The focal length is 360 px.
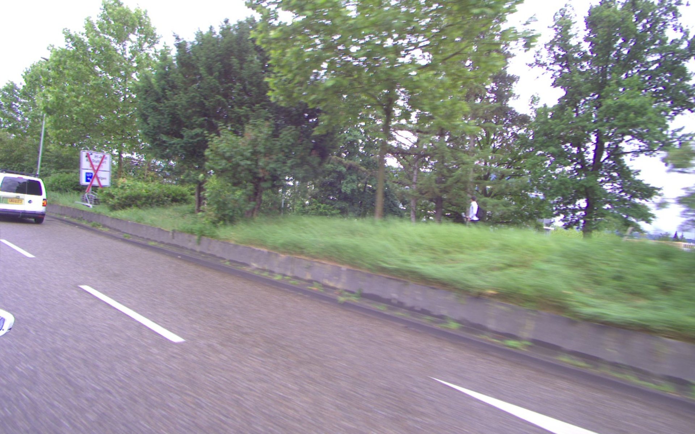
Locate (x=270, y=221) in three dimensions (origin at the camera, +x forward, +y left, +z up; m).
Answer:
(10.64, 2.35, 0.15)

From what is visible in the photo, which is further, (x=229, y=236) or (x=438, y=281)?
(x=229, y=236)

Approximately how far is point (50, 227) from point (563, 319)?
1729 centimetres

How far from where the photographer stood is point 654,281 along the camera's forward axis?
17.2ft

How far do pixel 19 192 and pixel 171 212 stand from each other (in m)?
5.07

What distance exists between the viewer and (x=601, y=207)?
24.8 metres

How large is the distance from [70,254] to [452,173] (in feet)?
63.5

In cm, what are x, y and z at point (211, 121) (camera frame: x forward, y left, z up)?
(1239, 478, 353)

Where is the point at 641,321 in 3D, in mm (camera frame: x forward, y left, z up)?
(4560, -3730, -1163)

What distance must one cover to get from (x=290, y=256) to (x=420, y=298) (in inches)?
132

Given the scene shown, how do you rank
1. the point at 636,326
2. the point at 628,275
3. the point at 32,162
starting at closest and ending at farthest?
1. the point at 636,326
2. the point at 628,275
3. the point at 32,162

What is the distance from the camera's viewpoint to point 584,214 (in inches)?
1152

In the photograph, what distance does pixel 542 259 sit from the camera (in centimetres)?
644

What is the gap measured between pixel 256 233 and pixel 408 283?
4602 mm

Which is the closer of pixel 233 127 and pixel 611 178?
pixel 233 127

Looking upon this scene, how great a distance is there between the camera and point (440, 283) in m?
6.30

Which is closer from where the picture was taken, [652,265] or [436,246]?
[652,265]

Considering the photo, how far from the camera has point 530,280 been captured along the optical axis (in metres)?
5.55

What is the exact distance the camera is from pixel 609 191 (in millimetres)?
27182

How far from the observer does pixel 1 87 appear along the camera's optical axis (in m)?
24.6

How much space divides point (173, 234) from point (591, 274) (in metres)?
11.4

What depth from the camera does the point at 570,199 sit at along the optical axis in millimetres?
27634

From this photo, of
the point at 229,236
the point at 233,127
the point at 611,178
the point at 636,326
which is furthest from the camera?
the point at 611,178
